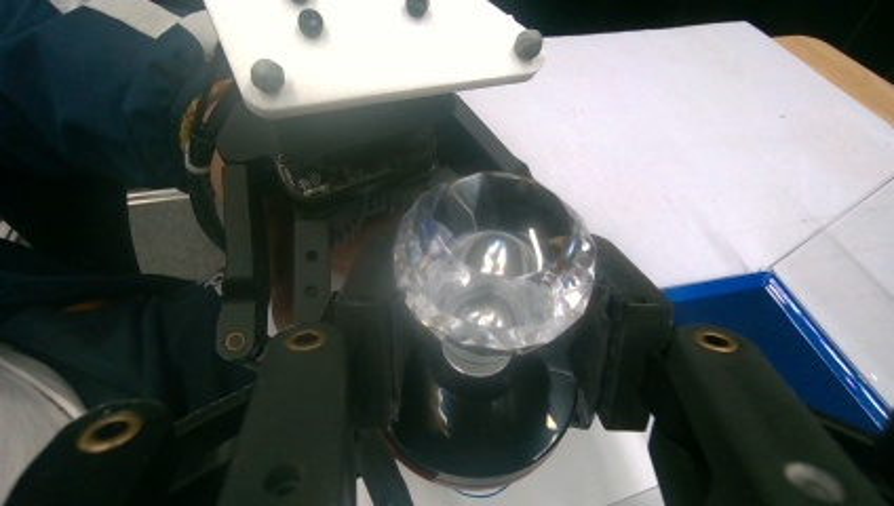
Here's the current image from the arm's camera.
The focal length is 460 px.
the faceted crystal knob located at 494,251_width: 33 mm
measured distance the faceted crystal knob located at 494,251 to the dark sleeve located at 100,76: 233 mm
nearer item, the dark sleeve located at 100,76 vs the faceted crystal knob located at 494,251: the faceted crystal knob
